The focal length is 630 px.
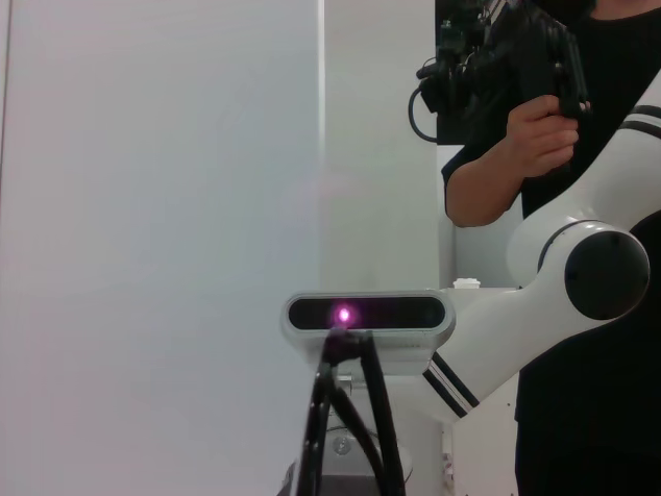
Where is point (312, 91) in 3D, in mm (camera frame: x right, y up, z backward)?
(-24, 203, -821)

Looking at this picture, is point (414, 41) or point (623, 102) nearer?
point (623, 102)

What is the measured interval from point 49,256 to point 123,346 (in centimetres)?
14.3

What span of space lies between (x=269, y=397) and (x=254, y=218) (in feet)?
0.724

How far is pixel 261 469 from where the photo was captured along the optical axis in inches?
29.65

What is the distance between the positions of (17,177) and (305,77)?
0.380 meters

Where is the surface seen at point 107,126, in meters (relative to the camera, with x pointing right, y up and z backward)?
(-0.279, 0.152, -0.799)

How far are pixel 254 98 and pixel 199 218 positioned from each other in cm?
17.0

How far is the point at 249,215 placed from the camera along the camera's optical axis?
79.4cm

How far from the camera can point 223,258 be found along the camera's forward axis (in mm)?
785

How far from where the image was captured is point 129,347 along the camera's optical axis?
2.514 feet

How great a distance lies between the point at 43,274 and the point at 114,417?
0.633ft

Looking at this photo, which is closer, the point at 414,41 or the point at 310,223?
the point at 310,223

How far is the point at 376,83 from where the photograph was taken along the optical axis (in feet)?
6.448

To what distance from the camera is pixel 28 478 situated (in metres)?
0.742

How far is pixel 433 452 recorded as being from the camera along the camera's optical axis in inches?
75.10

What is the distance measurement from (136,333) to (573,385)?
0.577 meters

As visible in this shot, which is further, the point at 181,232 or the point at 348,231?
the point at 348,231

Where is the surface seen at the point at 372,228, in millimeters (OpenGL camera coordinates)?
(126, 58, -1899)

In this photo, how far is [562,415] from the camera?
0.885m

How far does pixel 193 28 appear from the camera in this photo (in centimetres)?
81.9
